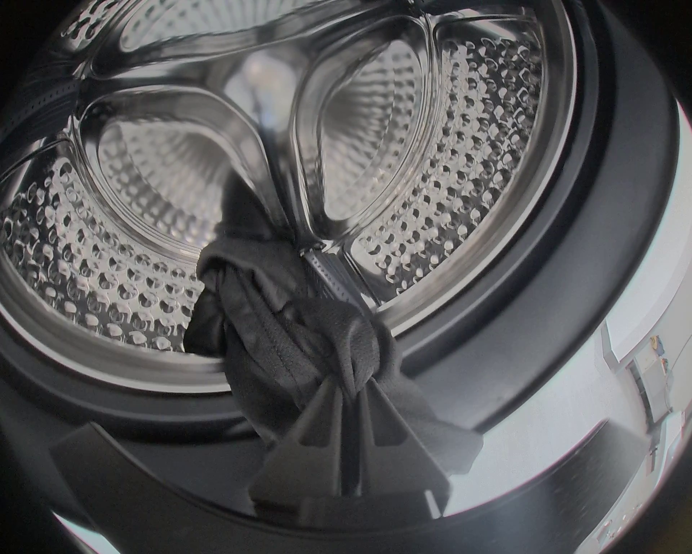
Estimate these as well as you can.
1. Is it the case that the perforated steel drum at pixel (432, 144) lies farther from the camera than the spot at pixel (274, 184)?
yes
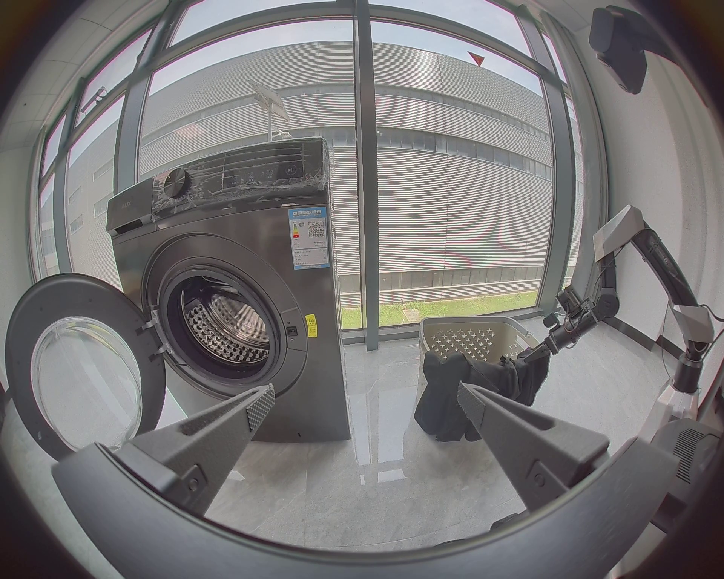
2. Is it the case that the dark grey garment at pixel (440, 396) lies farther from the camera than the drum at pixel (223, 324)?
no
